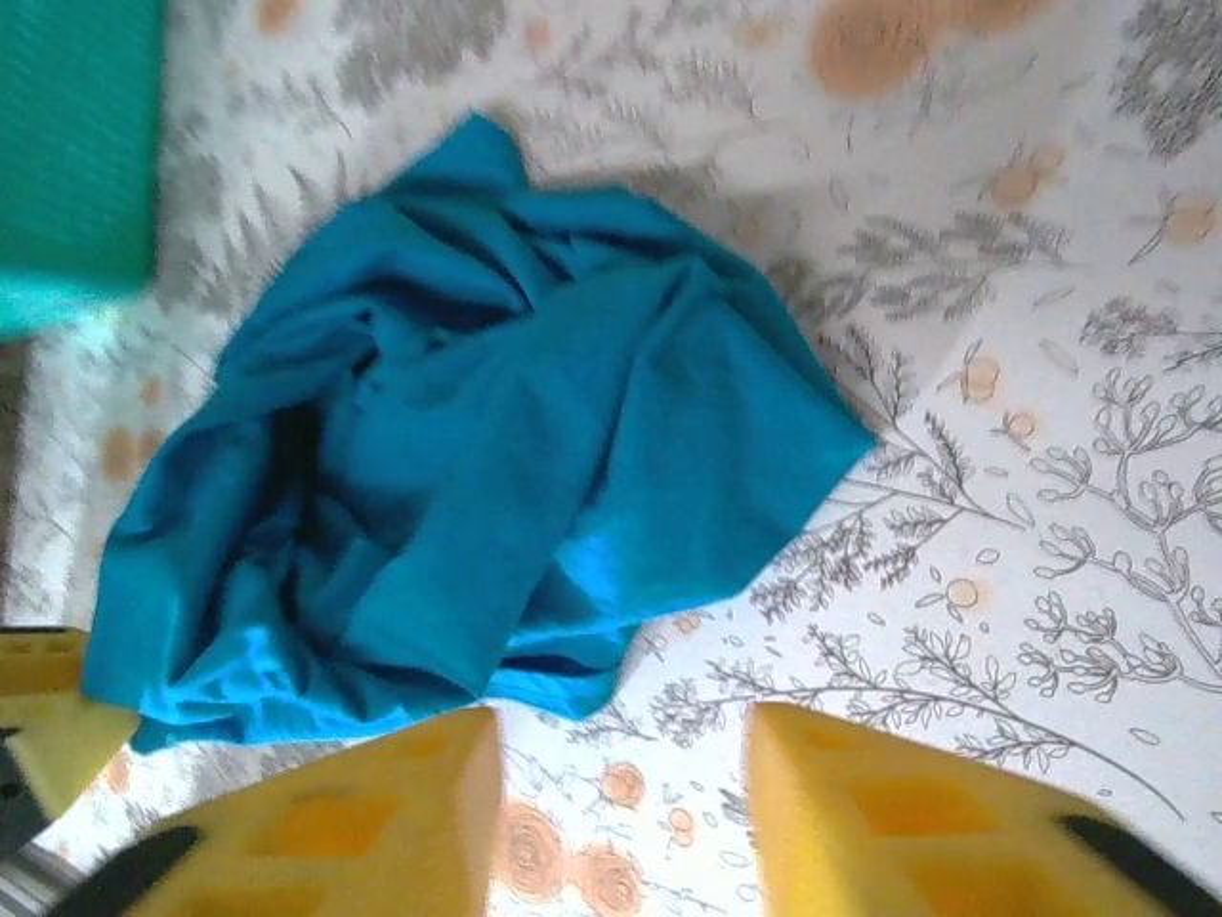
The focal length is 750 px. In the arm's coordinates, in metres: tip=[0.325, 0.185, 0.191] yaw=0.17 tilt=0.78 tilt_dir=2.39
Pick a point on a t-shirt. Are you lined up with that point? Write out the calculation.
T-shirt: at (516, 440)
Where the gripper would land if it went straight down: (898, 635)
Error right in the picture ≈ -0.094 m
Error up in the picture ≈ 0.063 m
Picture right, in the arm's axes = (cos(yaw), sin(yaw)) = (cos(0.17), sin(0.17)) = (0.986, 0.169)
Picture up, in the arm's axes = (-sin(yaw), cos(yaw)) = (-0.169, 0.986)
Move = error right · picture right + error up · picture up = -0.094 · (0.986, 0.169) + 0.063 · (-0.169, 0.986) = (-0.103, 0.046) m
Goal = tip + move = (0.325, 0.185) + (-0.103, 0.046) = (0.222, 0.231) m
Distance to move = √((-0.103)² + 0.046²) = 0.113 m
Lined up (within 0.02 m)? 0.113 ≥ 0.02, so no
